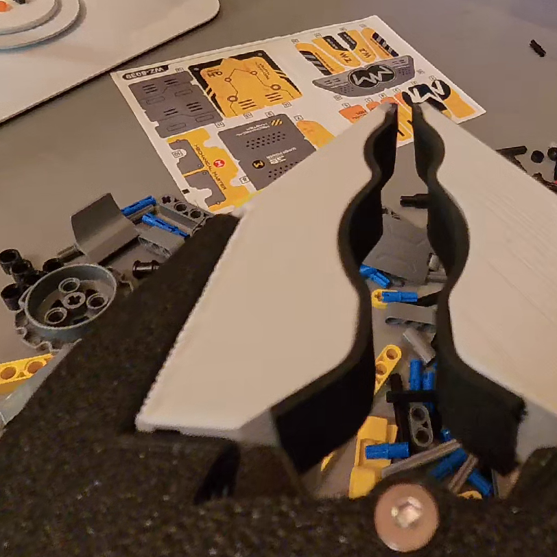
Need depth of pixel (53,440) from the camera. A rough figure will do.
Roughly 7 cm.
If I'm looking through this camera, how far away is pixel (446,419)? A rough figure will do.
Roughly 8 cm.
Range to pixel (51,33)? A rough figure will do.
Roughly 34 cm.
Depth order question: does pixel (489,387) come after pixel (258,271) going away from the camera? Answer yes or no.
No.
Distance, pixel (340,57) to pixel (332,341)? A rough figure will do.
Roughly 32 cm.
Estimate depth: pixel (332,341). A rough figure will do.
Roughly 8 cm.
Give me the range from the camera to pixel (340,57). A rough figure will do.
Roughly 35 cm.
